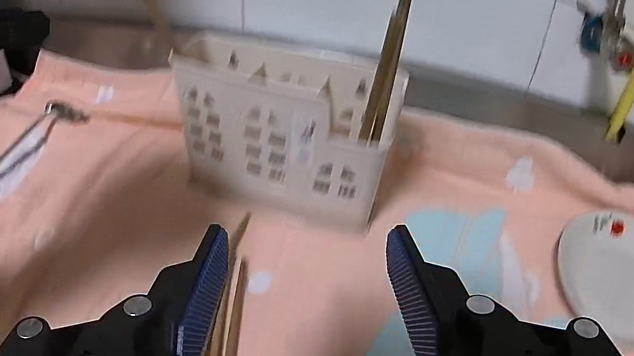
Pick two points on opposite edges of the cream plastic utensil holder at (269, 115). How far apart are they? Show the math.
Physical span ≈ 14.3 cm
Edges: (254, 199), (296, 47)
Apparent span = √((296 − 254)² + (199 − 47)²) = 158 px
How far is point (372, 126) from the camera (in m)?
0.266
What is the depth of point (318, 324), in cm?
27.0
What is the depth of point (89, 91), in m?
0.495
